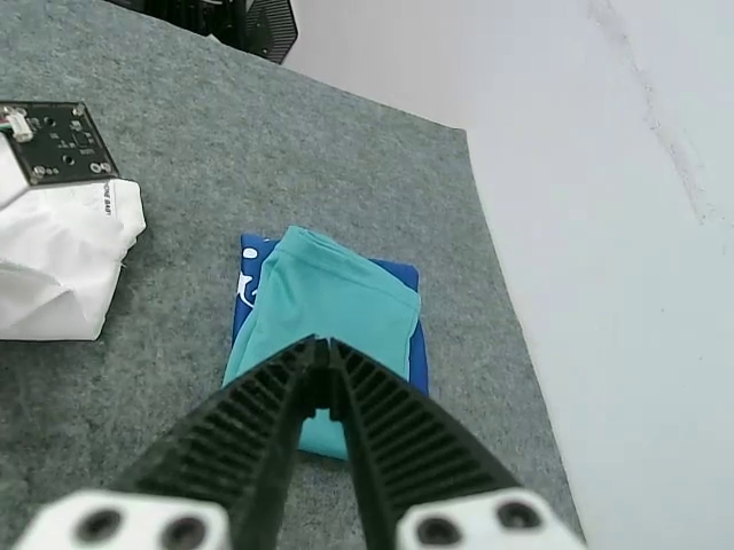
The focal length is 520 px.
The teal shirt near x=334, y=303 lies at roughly 0.420 m from the camera.
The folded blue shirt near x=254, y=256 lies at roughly 0.427 m from the camera.
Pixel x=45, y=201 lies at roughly 0.353 m from the camera.
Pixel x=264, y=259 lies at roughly 0.426 m from the camera.
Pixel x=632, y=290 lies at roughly 0.523 m from the camera.
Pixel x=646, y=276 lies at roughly 0.514 m from the camera.
